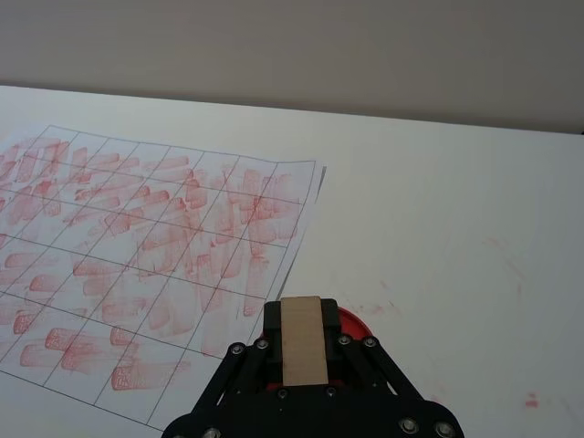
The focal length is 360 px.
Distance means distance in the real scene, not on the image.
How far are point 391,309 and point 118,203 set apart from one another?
8.23 inches

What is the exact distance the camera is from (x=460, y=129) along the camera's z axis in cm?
28.4

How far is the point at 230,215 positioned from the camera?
0.835ft

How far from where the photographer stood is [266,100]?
1.085ft

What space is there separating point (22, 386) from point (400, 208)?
24.4 cm

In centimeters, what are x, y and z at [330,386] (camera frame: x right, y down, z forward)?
(1.3, 5.3, 11.4)

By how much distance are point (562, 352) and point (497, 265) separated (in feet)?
0.176

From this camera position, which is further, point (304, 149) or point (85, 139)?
point (85, 139)

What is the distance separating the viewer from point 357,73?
289 millimetres

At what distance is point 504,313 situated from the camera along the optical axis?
0.196 m

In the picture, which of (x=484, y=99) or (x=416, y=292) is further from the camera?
(x=484, y=99)

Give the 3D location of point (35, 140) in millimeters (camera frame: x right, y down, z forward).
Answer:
(-235, -72, 327)

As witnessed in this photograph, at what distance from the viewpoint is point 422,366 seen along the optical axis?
0.598 ft

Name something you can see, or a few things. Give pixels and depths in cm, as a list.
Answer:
- flat red disc (351, 321): 17.3 cm
- tabletop (510, 265): 21.4 cm
- tan wooden stamp (300, 350): 14.5 cm

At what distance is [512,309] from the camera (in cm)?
19.7

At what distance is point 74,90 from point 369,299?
379 millimetres

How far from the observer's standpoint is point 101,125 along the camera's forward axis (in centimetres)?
33.4

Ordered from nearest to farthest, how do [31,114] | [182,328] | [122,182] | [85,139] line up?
[182,328] < [122,182] < [85,139] < [31,114]
